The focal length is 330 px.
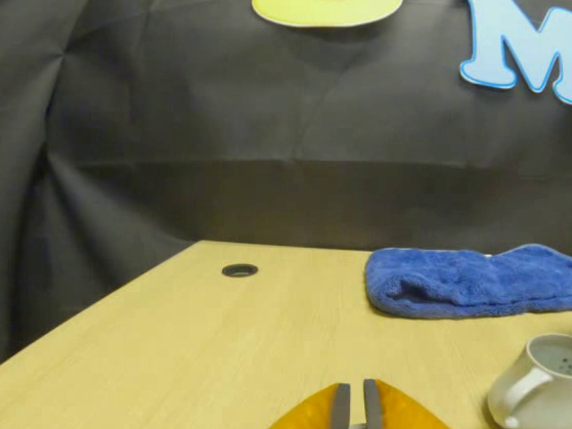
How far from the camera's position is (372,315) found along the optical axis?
0.36 metres

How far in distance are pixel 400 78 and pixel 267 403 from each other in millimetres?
612

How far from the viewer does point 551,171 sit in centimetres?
50.9

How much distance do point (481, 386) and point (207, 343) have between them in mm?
267

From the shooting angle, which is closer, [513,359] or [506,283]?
[513,359]

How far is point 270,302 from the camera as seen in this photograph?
0.41 metres

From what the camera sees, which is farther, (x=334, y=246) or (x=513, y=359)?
(x=334, y=246)

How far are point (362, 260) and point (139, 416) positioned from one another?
1.526 ft

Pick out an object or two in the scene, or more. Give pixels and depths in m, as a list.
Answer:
- counter (189, 357): 0.277 m
- open teapot (547, 383): 0.121 m
- blue towel (476, 281): 0.367 m

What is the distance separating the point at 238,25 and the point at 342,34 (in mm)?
202

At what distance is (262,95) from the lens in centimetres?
57.8

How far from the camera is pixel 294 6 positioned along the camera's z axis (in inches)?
20.78

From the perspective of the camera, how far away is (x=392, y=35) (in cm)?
53.3

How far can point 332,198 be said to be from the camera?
0.61 m

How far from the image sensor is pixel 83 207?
63.2 centimetres

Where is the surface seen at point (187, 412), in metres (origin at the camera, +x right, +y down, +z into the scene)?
(-0.084, 0.164, 0.199)

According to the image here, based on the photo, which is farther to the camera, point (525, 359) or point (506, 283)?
point (506, 283)

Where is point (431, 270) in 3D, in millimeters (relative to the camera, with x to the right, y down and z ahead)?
(198, 87, 411)
